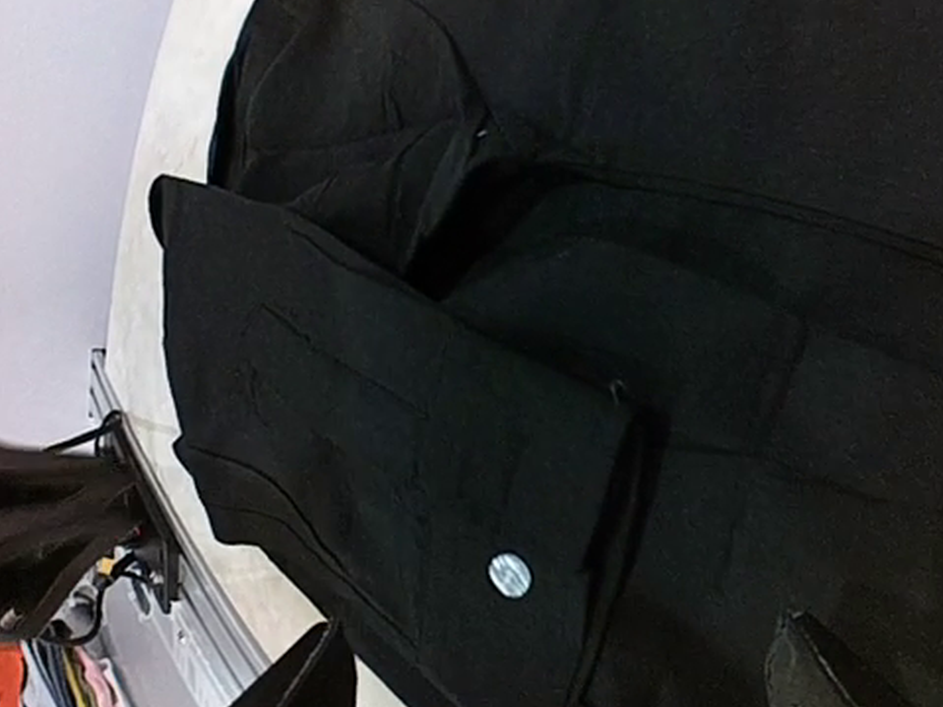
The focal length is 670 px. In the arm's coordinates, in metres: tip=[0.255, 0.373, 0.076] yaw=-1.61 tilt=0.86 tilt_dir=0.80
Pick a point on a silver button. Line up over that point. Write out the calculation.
Silver button: at (508, 574)
Where the gripper would land: (726, 573)
Error right in the picture ≈ -0.058 m
Error up in the picture ≈ -0.007 m
Picture right, in the arm's axes = (cos(yaw), sin(yaw)) = (cos(-1.61), sin(-1.61)) = (-0.039, -0.999)
Picture up, in the arm's axes = (-sin(yaw), cos(yaw)) = (0.999, -0.039)
Move = error right × picture right + error up × picture up = -0.058 × (-0.039, -0.999) + (-0.007) × (0.999, -0.039) = (-0.005, 0.058) m
Target = tip + move = (0.255, 0.373) + (-0.005, 0.058) = (0.250, 0.431) m
Length of the move = √((-0.005)² + 0.058²) = 0.058 m
Lined up already (within 0.02 m)? 0.058 ≥ 0.02, so no
